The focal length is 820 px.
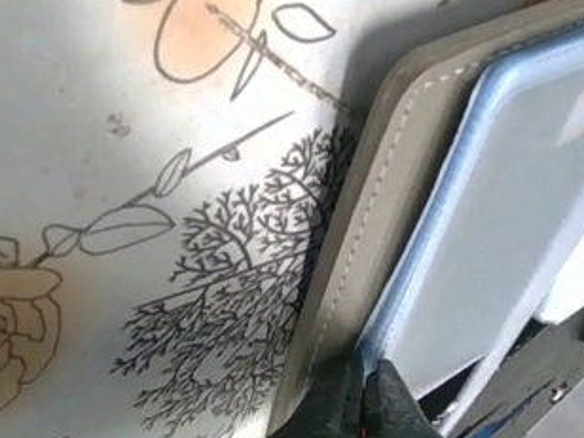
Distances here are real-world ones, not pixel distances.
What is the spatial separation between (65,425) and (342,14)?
0.200 ft

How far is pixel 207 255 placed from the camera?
103 millimetres

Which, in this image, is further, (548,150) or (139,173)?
(548,150)

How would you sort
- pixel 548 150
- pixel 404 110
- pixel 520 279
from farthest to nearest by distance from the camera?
pixel 520 279
pixel 548 150
pixel 404 110

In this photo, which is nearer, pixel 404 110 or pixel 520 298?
pixel 404 110

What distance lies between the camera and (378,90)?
101mm

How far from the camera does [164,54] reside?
77mm

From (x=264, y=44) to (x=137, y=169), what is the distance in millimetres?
18

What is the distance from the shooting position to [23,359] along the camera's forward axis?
0.299 ft

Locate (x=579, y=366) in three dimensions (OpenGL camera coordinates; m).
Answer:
(0.132, -0.068, -0.359)

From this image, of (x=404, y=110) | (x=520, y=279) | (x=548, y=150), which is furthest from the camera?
(x=520, y=279)

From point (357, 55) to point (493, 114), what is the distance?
2.4cm

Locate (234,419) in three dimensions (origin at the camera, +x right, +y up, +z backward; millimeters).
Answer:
(-10, -34, -139)

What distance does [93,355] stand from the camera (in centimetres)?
10.0

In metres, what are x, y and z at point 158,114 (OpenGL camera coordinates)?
(-0.013, 0.010, -0.082)

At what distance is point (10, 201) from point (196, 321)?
1.56 inches

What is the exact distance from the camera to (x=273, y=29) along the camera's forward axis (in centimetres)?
8.6

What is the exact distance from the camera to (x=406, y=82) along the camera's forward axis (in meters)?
0.099

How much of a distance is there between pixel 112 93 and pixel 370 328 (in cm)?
7.6

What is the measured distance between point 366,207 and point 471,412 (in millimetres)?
173

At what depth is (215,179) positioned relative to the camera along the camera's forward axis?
0.094 metres

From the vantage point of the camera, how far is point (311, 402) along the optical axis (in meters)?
0.114

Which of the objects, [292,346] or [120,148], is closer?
[120,148]
